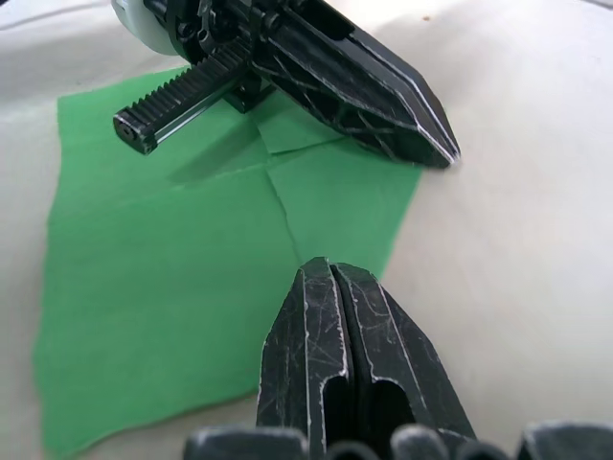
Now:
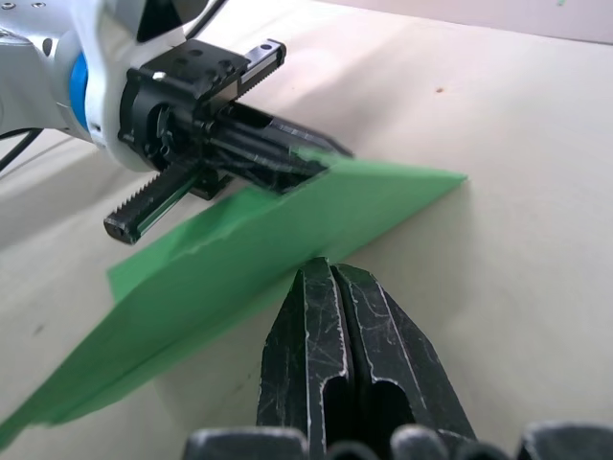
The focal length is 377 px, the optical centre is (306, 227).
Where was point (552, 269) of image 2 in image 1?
[492, 199]
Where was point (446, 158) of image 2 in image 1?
hidden
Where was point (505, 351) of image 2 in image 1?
[432, 269]
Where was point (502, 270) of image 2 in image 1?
[443, 194]
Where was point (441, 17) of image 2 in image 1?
out of view
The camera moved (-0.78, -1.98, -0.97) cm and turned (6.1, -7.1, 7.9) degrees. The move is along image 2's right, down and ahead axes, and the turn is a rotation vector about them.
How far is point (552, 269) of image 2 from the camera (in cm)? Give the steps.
In image 1: (492, 199)
Lens distortion: small
With the camera's turn undone = (492, 199) rotated by (-6.1, 7.1, -7.9) degrees = (549, 208)
Disparity in y = 208 - 269 = -61 px
Pixels from centre = 208 - 227 = -19 px
Depth = (focal length × move down - pixels from centre × move ahead) / disparity = (377 × (-1.98) - (-19) × (-0.97)) / (-61) = (-746.46 - 18.43) / (-61) = -764.89 / (-61) = 12.5 cm
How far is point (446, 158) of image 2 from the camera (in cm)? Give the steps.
In image 1: hidden, so can't triangulate
Depth by eye ≈ 16.8 cm
